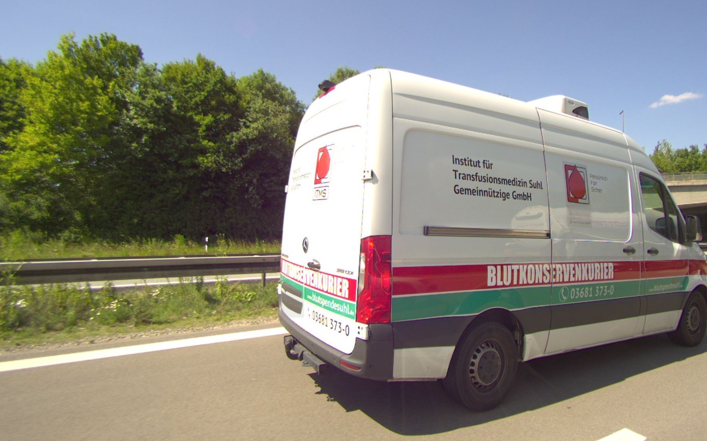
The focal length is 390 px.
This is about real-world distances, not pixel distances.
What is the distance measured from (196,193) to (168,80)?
27.5 metres

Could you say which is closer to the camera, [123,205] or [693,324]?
[693,324]

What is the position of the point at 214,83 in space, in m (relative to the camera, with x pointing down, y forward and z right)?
(-0.73, 2.23, -0.78)

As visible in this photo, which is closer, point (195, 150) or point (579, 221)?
point (579, 221)

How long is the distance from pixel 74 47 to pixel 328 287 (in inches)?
70.9

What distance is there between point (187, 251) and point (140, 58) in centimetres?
2293

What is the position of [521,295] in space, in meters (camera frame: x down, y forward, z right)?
(0.61, 3.29, 1.42)

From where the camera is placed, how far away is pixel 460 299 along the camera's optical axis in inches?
117

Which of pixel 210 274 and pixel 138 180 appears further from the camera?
pixel 138 180

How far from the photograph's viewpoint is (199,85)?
86.1 inches

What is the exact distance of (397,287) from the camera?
8.53 feet

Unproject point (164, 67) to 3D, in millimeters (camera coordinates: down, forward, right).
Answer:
(-773, 2106, -993)

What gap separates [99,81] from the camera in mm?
1972

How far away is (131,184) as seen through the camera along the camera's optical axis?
26.7 m

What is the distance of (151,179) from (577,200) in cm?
2822

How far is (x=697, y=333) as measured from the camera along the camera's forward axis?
527cm

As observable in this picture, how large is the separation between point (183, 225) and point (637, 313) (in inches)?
1060

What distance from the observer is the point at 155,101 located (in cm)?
208

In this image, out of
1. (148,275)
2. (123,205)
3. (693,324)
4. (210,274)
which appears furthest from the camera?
(123,205)

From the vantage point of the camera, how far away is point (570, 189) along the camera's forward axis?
373cm

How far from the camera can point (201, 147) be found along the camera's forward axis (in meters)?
31.1

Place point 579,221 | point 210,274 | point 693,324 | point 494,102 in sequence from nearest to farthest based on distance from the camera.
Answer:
point 210,274 → point 494,102 → point 579,221 → point 693,324

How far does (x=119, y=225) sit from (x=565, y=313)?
2747 cm
